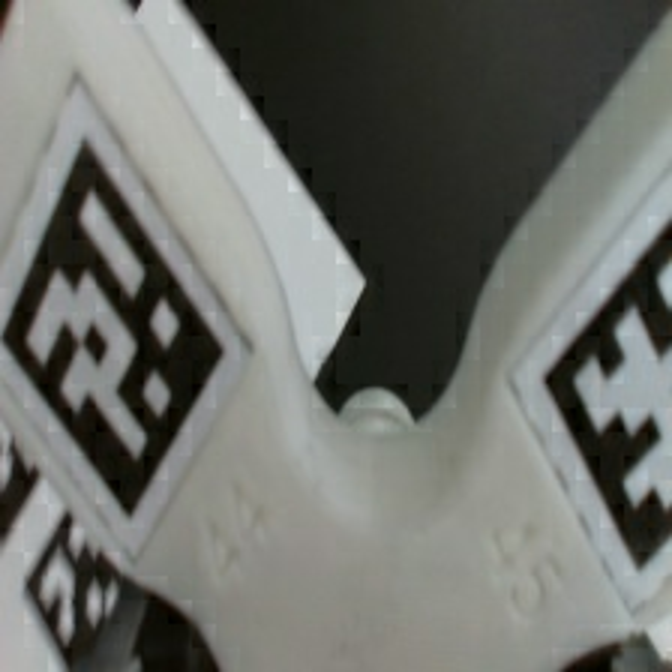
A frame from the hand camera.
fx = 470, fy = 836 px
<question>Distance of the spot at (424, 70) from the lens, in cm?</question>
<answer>It's about 20.6 cm away.</answer>
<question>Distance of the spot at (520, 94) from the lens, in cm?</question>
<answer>It's about 20.1 cm away.</answer>
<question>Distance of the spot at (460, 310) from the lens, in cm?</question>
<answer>It's about 19.8 cm away.</answer>
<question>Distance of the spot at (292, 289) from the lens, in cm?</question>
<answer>It's about 20.4 cm away.</answer>
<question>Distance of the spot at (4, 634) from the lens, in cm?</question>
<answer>It's about 20.6 cm away.</answer>
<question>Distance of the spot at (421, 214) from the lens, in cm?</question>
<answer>It's about 20.2 cm away.</answer>
